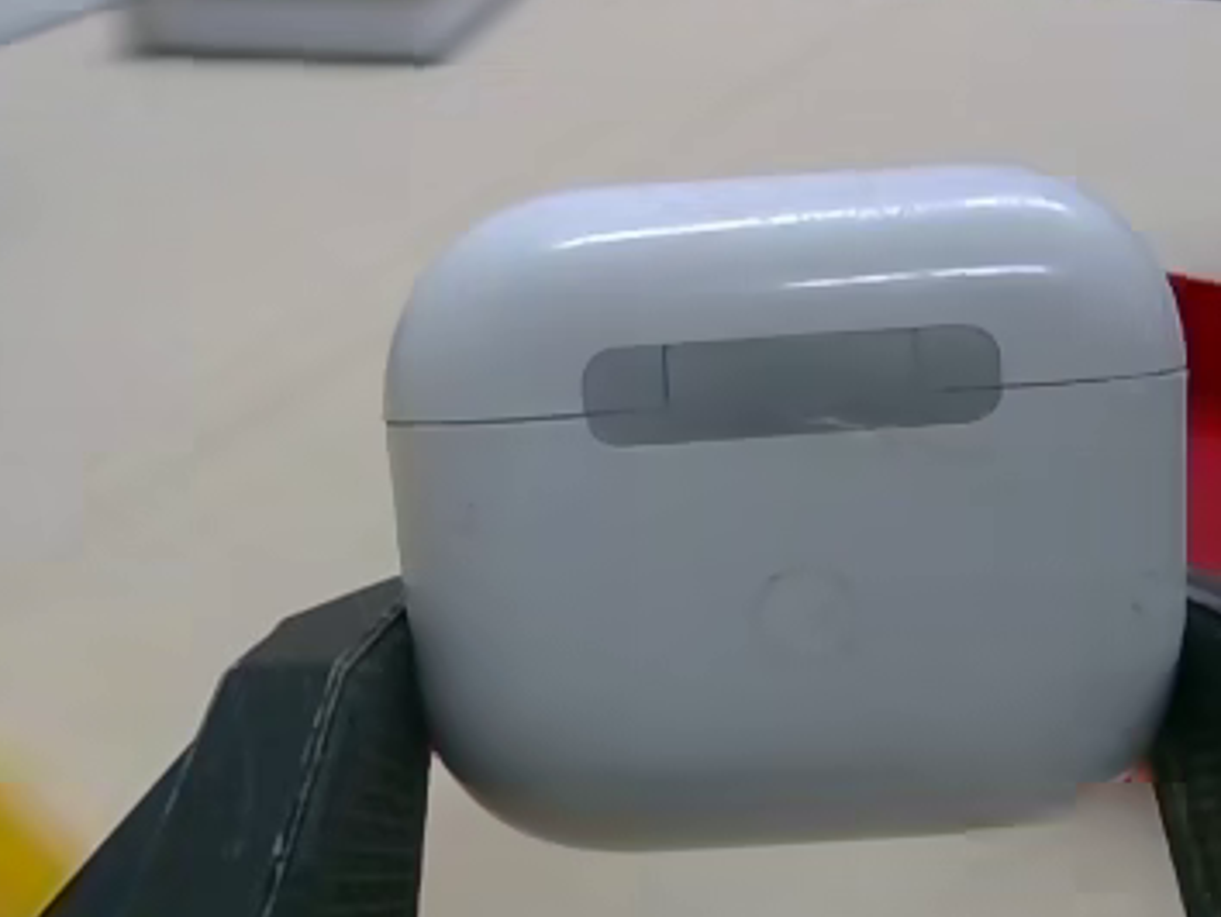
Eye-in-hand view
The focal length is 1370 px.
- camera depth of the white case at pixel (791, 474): 0.08 metres.
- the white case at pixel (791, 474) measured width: 0.05 metres.
